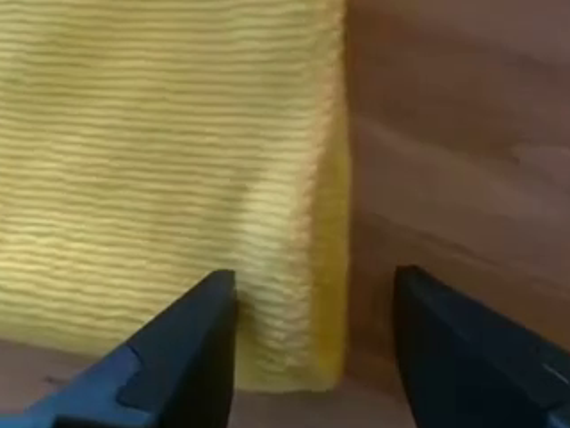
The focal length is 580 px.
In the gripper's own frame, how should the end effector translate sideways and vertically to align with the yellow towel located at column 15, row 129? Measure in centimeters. Left by 6.1 cm, up by 2.6 cm
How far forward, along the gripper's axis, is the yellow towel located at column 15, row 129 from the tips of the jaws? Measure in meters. Approximately 0.021 m
